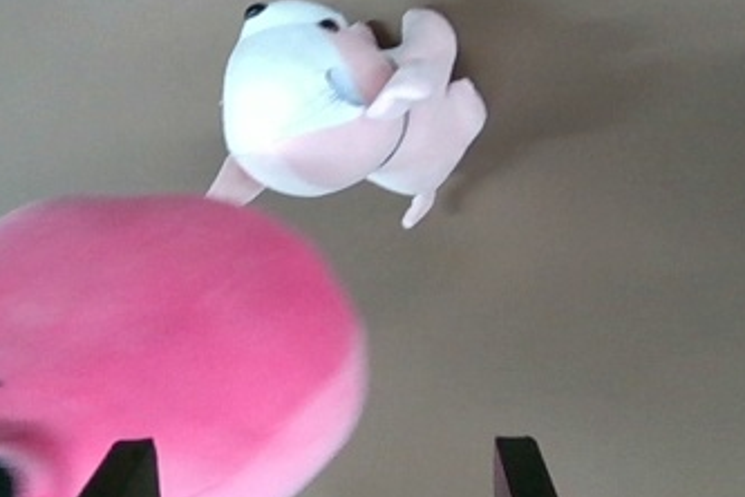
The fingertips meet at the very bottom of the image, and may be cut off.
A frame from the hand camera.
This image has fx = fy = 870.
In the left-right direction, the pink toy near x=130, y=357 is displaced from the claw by 5.4 centimetres left.
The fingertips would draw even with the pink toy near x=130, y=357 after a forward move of 6.2 centimetres.
